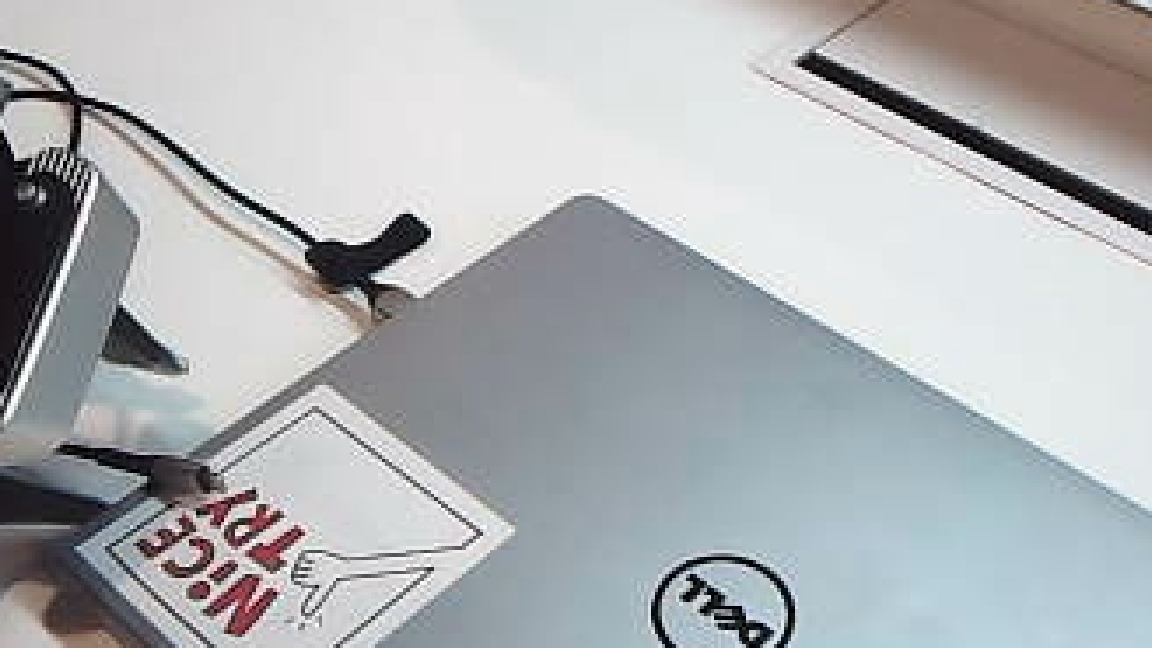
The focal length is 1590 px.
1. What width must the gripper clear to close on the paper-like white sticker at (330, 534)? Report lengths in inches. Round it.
4 in
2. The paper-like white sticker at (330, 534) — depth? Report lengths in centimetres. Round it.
47 cm
